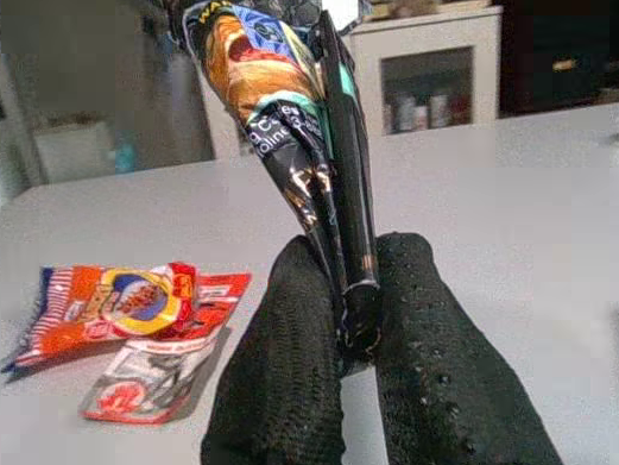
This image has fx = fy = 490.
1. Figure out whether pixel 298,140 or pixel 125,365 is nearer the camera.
Pixel 298,140, it seems.
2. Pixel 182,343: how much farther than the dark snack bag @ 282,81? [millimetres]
Estimated 210 millimeters.
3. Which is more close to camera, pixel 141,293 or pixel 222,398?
It's pixel 222,398.
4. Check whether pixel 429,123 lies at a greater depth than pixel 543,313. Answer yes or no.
Yes
